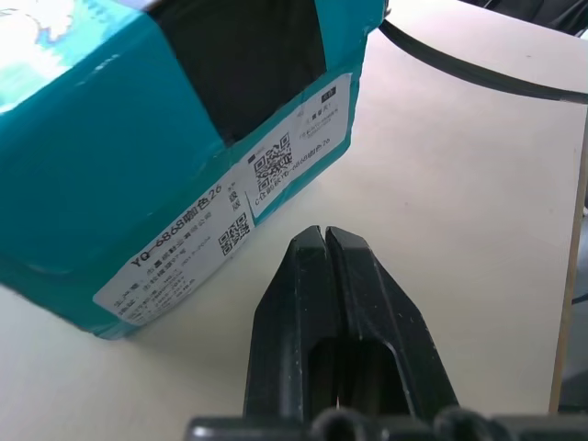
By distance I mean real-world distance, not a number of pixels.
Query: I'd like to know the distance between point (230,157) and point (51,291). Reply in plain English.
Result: 5.4cm
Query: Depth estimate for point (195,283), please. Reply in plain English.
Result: It's roughly 12.9cm from the lens.
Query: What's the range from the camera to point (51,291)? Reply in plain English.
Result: 8.1cm or so.
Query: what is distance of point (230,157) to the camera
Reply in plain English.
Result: Around 10.0cm.
